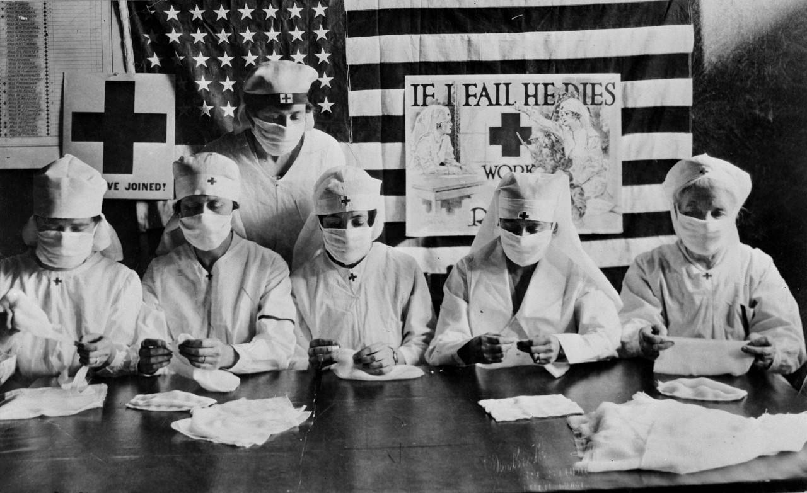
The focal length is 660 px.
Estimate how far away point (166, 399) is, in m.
2.619
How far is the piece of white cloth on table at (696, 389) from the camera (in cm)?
274.4
